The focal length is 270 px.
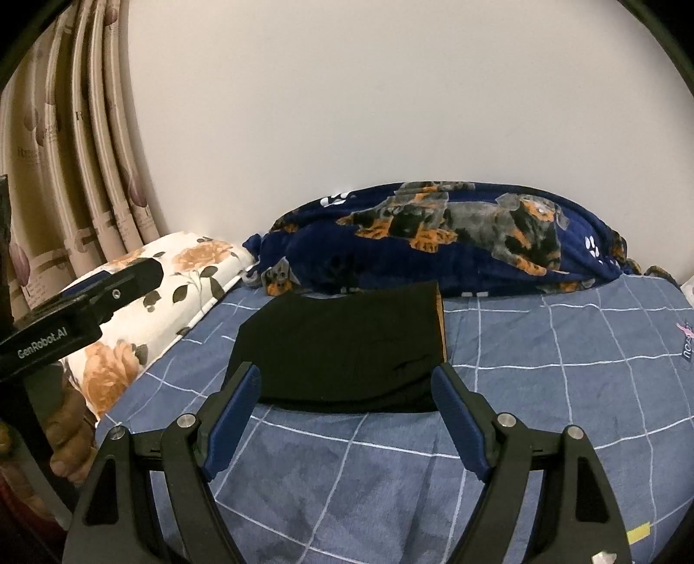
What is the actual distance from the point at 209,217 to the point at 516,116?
905mm

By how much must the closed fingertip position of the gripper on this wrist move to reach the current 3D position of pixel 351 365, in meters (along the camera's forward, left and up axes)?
(0.196, -0.011, -0.053)

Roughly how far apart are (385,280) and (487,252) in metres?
0.183

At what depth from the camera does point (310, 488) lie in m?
0.228

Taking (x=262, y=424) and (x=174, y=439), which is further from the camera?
(x=262, y=424)

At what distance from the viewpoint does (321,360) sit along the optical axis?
34.2cm

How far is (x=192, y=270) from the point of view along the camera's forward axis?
0.608 meters

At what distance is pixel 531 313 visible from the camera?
0.361 metres

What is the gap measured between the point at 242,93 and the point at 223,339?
620 millimetres

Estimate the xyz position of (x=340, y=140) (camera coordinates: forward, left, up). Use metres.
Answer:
(0.541, 0.002, 0.347)

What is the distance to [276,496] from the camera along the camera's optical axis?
22.2 cm

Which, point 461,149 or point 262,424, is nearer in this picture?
point 262,424

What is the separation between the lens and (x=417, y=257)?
43.3cm

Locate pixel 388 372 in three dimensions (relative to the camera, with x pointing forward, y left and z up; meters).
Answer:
(0.302, -0.055, -0.093)

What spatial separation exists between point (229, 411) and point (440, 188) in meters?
0.548

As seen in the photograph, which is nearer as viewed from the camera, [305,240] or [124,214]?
[305,240]

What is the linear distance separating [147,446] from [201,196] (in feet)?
2.881

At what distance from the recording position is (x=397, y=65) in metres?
0.400

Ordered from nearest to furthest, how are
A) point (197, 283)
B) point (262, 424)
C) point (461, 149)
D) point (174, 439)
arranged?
point (174, 439) < point (262, 424) < point (461, 149) < point (197, 283)

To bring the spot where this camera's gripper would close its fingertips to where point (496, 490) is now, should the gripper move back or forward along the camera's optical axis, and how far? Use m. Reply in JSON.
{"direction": "back", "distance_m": 0.083}

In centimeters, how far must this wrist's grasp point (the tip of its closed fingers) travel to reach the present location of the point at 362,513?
18.8

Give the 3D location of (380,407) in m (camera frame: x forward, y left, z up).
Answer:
(0.287, -0.044, -0.130)

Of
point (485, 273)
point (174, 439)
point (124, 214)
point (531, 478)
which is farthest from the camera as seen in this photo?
point (124, 214)

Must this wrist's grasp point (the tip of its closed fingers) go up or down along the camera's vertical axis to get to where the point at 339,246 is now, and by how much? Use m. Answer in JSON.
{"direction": "up", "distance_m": 0.124}

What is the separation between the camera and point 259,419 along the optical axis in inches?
12.48

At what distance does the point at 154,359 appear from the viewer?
1.497ft

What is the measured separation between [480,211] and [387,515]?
0.475m
